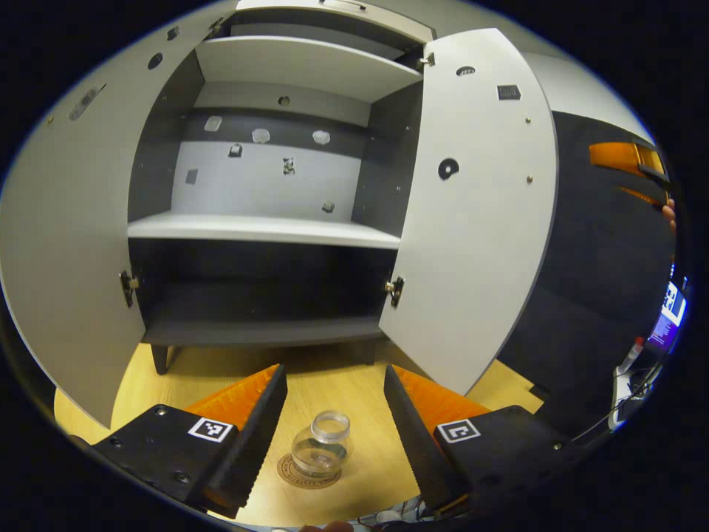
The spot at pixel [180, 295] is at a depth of 39 centimeters.
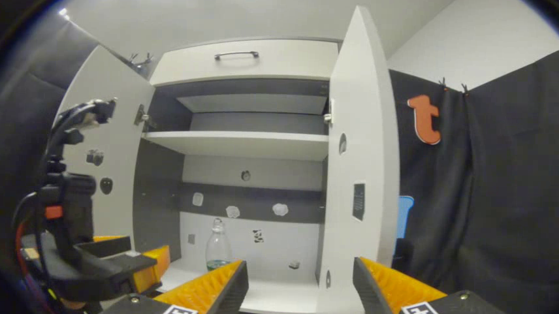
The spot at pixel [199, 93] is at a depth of 53 centimeters.
